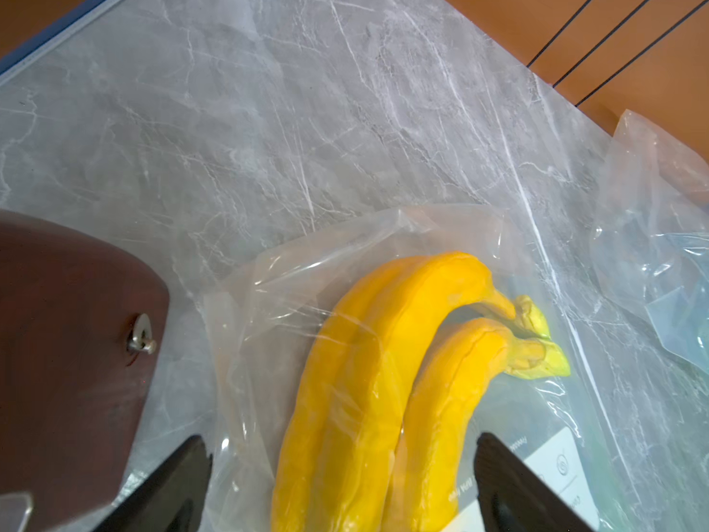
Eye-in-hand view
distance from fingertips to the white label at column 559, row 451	150 mm
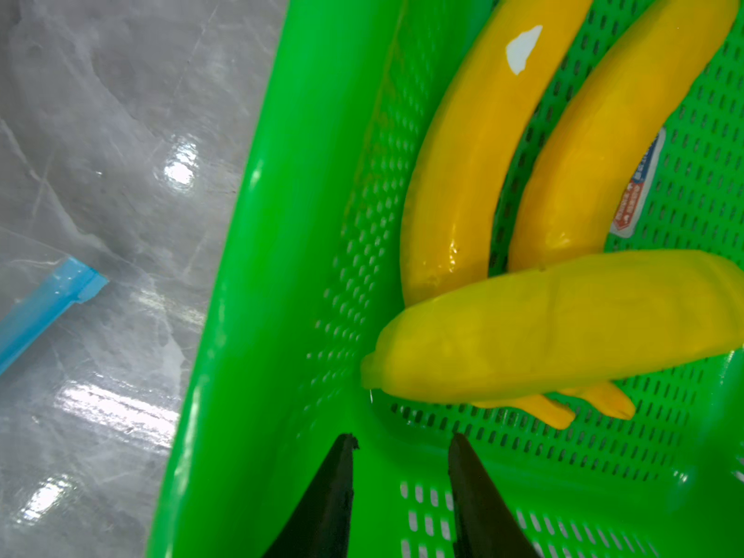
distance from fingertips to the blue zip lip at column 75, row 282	164 mm
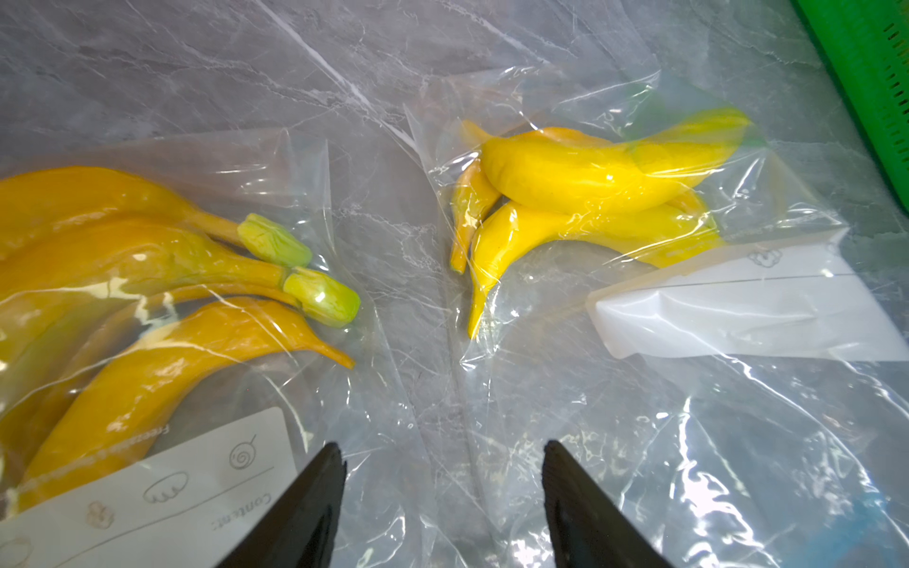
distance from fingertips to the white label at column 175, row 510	106 mm
